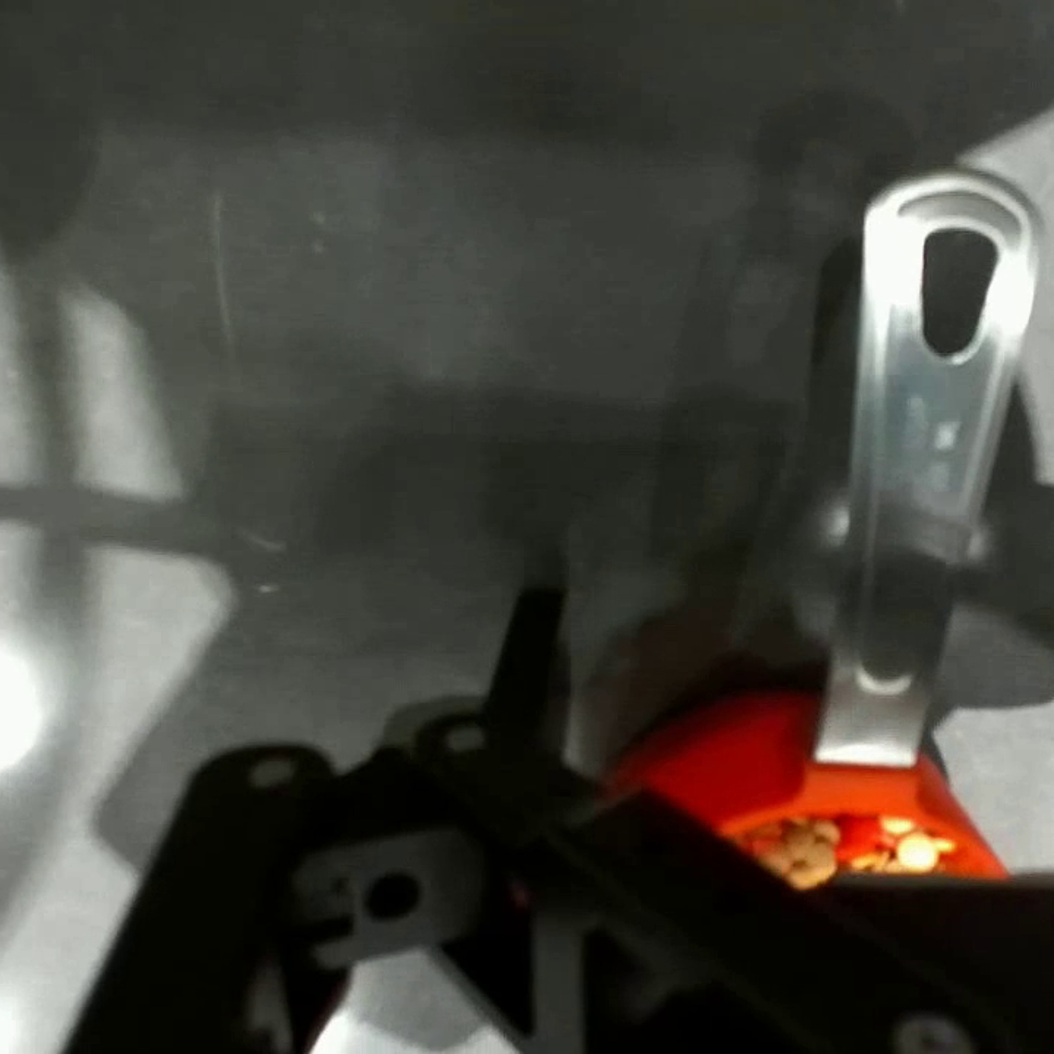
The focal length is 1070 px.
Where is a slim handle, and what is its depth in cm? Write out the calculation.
Position in the image: (928, 397)
Opposite edges: (902, 766), (957, 171)
Apparent size = sqrt((957 - 902)^2 + (766 - 171)^2) = 598 px
Physical size: about 8.0 cm
Depth = focal length * physical size / apparent size = 1070 * 8.0 / 598 = 14.3 cm
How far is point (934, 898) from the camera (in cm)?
9.4
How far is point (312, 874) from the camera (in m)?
0.100
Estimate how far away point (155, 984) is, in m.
0.081
